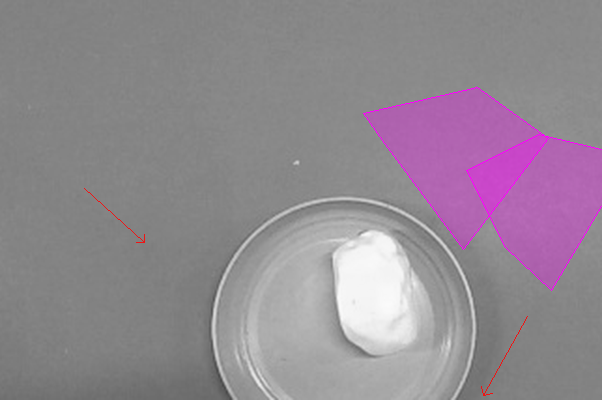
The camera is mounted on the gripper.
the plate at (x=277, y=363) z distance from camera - 557mm
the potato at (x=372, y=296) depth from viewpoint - 511mm
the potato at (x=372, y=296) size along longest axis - 92mm
